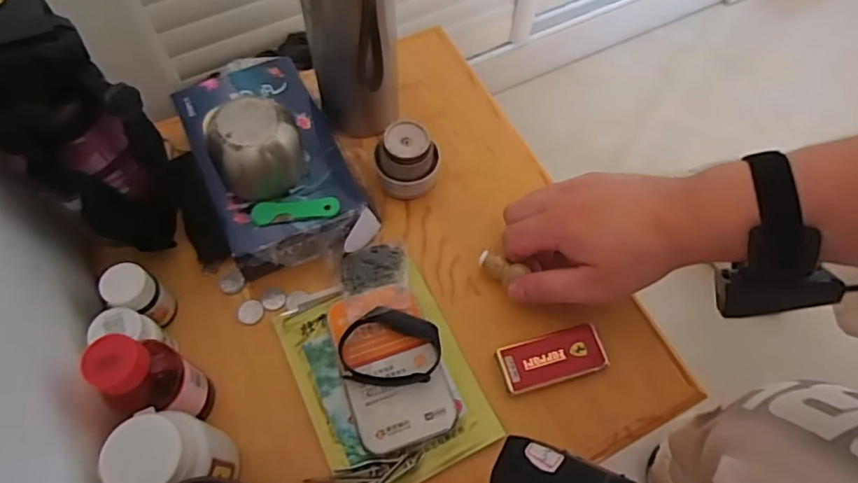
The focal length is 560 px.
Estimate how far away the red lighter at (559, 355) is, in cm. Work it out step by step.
Edge pixels: (502, 374), (602, 343)
True size parallel to the image plane: about 7.5 cm
Apparent size = sqrt((602 - 502)^2 + (374 - 343)^2) = 105 px
Distance = focal length * true size / apparent size = 560 * 7.5 / 105 = 40.0 cm
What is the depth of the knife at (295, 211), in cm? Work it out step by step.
Edge pixels: (250, 215), (340, 204)
True size parallel to the image plane: about 6.5 cm
Apparent size = sqrt((340 - 250)^2 + (215 - 204)^2) = 91 px
Distance = focal length * true size / apparent size = 560 * 6.5 / 91 = 40.0 cm
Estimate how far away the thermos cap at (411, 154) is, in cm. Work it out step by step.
Edge pixels: (406, 119), (406, 199)
True size parallel to the image plane: about 6.4 cm
Apparent size = 199 - 119 = 80 px
Distance = focal length * true size / apparent size = 560 * 6.4 / 80 = 44.8 cm
